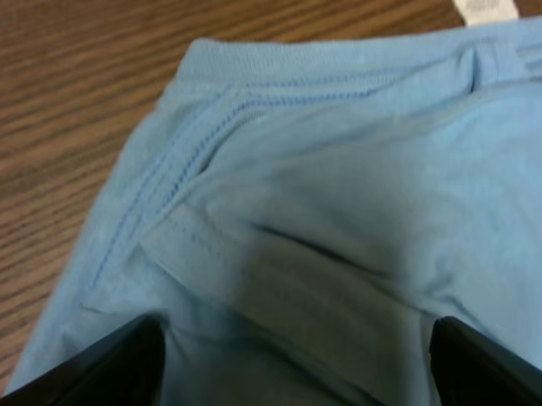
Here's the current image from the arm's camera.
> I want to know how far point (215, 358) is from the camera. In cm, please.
The camera is 10cm from point (215, 358).
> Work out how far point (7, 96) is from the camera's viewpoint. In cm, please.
12cm.
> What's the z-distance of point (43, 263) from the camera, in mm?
Around 108mm.
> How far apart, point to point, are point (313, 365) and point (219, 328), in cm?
approx 3cm
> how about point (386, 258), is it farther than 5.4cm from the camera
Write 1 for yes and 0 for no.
1
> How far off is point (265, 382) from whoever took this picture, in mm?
Maybe 98mm.
